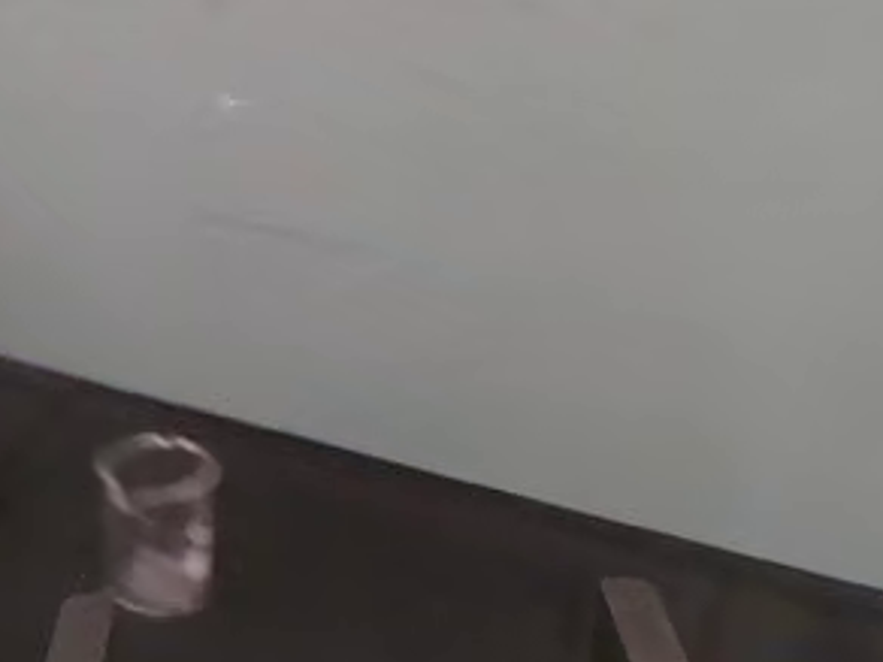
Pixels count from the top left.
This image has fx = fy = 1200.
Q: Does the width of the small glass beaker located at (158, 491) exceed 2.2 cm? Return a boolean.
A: true
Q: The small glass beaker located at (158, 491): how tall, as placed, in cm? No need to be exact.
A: 5 cm
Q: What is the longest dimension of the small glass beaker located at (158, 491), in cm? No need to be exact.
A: 6 cm
